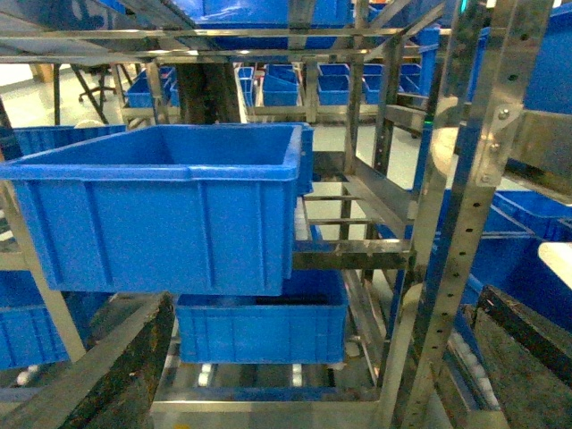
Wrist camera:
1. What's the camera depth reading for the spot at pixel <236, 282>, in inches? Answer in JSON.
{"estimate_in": 18.1}
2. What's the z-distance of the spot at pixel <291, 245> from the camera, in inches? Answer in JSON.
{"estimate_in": 18.1}
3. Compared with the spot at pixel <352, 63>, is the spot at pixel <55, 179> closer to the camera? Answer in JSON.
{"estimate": true}
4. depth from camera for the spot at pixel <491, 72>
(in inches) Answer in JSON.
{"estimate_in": 20.2}
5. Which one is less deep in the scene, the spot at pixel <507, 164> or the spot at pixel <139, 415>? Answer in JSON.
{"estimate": "spot at pixel <139, 415>"}
